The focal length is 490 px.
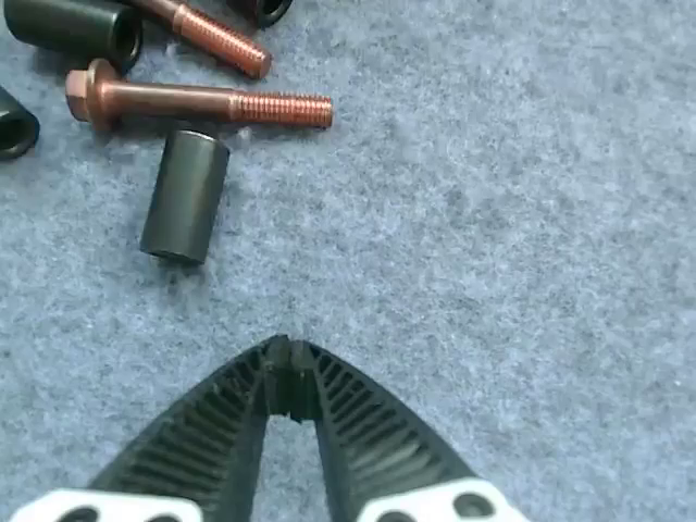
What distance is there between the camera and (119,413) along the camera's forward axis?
0.135 m

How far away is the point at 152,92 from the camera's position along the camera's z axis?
0.456ft

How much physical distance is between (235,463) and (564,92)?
0.448 ft

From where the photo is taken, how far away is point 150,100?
13.9cm

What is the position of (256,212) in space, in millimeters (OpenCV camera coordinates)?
(-25, -12, 144)

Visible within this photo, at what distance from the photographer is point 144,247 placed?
129 millimetres

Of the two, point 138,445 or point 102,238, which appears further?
point 102,238

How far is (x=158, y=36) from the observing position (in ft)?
0.504

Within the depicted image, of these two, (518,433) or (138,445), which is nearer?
(138,445)

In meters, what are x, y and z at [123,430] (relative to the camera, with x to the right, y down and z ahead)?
(-0.059, 0.048, 0.134)

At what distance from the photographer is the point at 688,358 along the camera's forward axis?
13.7 centimetres

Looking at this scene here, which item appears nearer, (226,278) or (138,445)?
(138,445)

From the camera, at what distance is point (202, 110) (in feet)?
0.463

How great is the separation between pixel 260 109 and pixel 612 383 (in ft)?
0.408

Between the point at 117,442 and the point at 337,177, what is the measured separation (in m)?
0.095

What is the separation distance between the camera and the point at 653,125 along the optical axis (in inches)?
5.83

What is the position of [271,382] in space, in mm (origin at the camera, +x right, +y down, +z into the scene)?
(-15, 29, 109)

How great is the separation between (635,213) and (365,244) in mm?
79

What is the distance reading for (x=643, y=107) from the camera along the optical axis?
14.9cm

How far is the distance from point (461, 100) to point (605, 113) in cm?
4.3

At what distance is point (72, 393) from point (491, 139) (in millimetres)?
138
